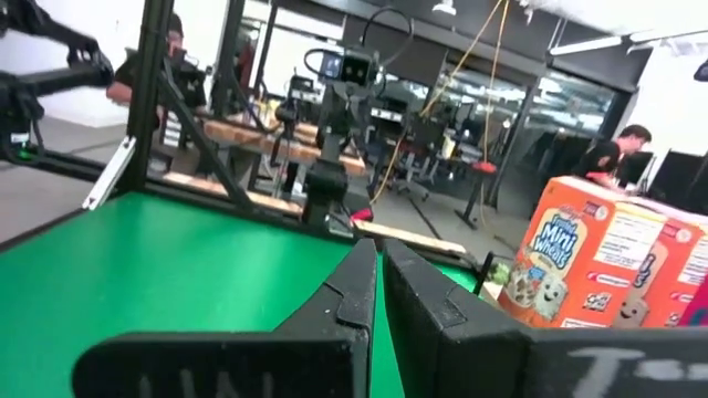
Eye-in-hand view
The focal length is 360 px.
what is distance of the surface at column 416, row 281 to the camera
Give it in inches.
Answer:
3.1 in
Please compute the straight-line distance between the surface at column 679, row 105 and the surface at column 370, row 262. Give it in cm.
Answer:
554.3 cm
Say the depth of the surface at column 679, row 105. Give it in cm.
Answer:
405.6 cm
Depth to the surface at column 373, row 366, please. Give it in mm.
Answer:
419 mm
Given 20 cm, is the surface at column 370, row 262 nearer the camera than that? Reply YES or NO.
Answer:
YES
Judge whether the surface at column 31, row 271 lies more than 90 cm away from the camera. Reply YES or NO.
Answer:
NO
